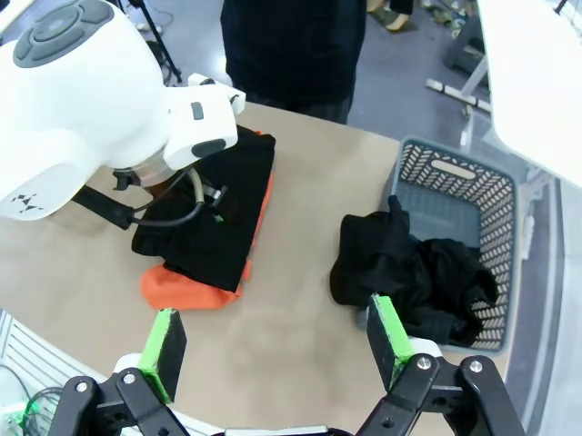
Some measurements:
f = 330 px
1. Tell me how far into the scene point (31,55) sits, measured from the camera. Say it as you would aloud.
one hundred twenty-six millimetres
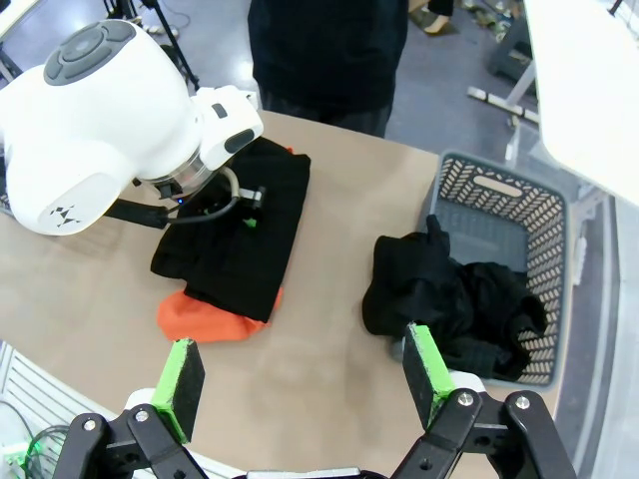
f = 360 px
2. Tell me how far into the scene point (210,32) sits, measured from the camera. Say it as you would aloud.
one thousand nine hundred sixty-one millimetres
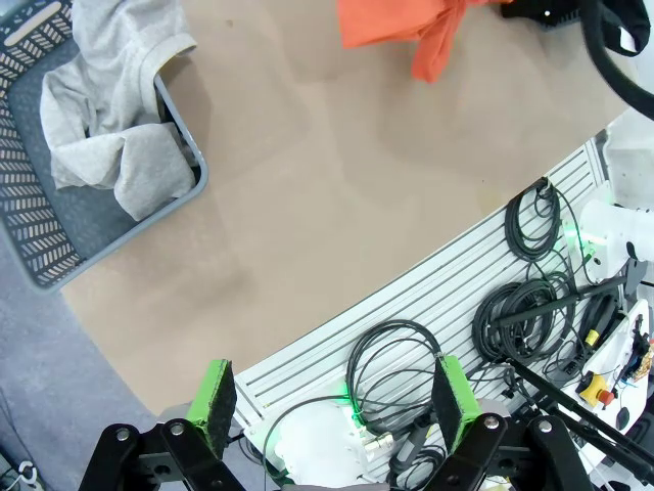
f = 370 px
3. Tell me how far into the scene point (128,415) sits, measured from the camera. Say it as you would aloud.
one thousand three hundred eight millimetres
